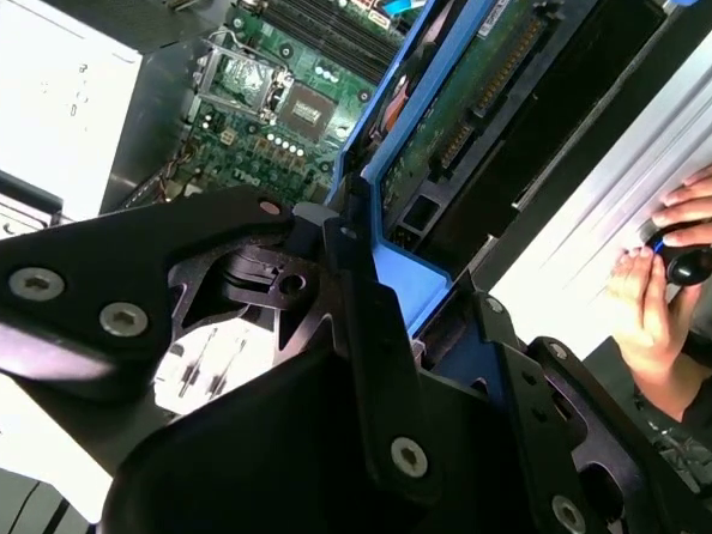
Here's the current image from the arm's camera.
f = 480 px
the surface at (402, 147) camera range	14.9 cm
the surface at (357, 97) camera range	41.2 cm
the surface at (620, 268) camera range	49.1 cm
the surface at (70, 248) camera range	7.5 cm
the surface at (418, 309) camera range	13.6 cm
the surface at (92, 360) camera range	6.3 cm
